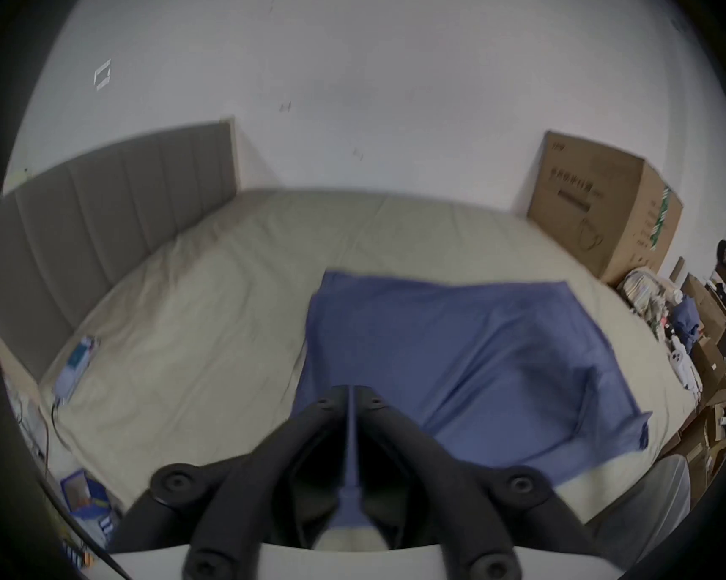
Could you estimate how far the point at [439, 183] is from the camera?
102.2 centimetres
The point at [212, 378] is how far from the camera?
27.2 centimetres
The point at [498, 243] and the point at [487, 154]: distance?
54.6 centimetres
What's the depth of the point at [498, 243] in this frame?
69.9 centimetres
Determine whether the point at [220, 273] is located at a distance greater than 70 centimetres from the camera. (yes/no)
No
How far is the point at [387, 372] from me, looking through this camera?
31.1 centimetres
